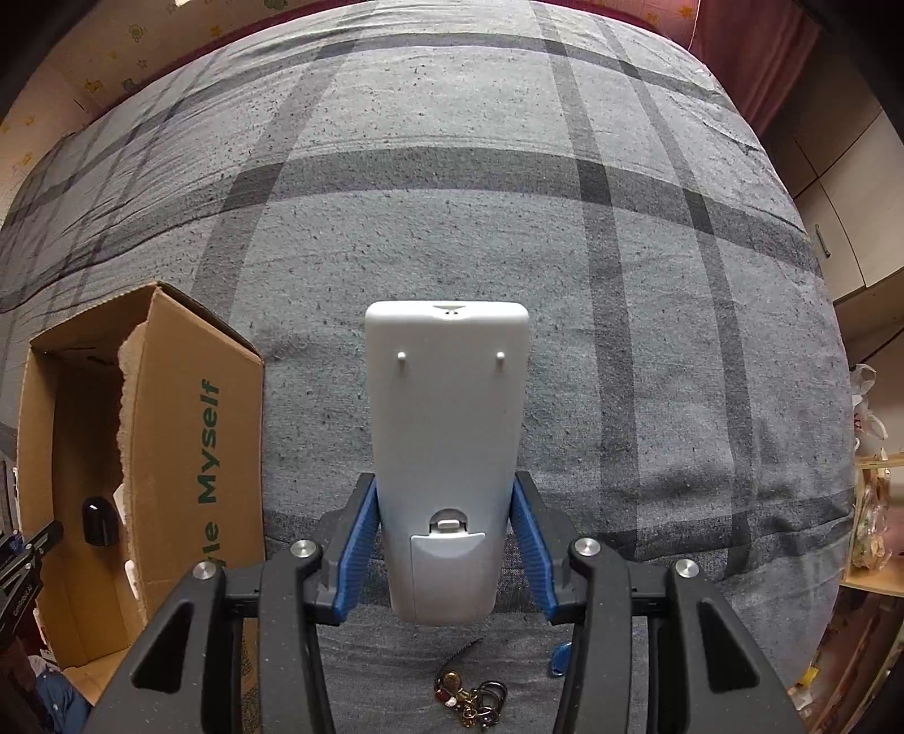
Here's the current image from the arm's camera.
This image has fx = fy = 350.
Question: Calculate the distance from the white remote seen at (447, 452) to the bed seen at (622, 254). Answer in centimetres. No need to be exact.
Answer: approximately 22cm

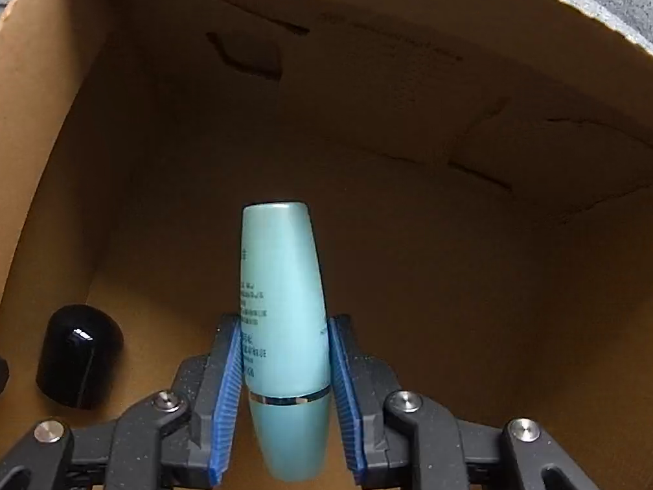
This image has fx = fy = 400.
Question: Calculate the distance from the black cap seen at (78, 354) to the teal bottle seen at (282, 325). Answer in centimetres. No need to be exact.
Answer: approximately 10cm

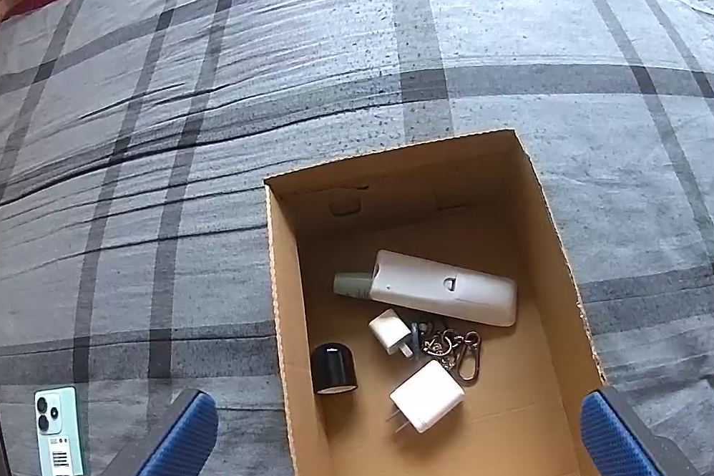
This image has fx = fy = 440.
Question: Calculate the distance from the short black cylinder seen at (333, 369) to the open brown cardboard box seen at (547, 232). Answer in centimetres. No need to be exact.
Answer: approximately 20cm

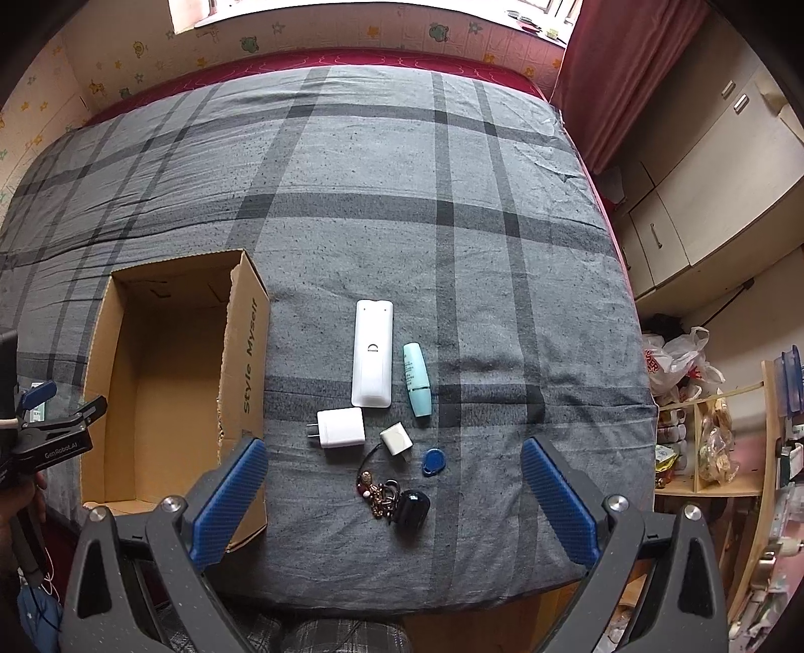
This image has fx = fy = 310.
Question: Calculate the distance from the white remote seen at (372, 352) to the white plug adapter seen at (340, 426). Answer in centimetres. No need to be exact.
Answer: approximately 9cm

